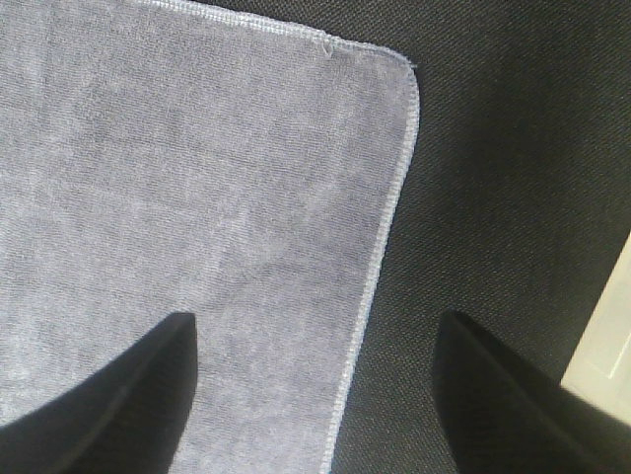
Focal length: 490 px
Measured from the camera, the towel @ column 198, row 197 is 24.7 centimetres away.
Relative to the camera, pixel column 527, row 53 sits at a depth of 24.1 centimetres.
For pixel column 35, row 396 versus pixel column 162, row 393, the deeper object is pixel column 35, row 396.
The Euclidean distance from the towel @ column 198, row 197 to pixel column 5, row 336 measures 12.2 centimetres.
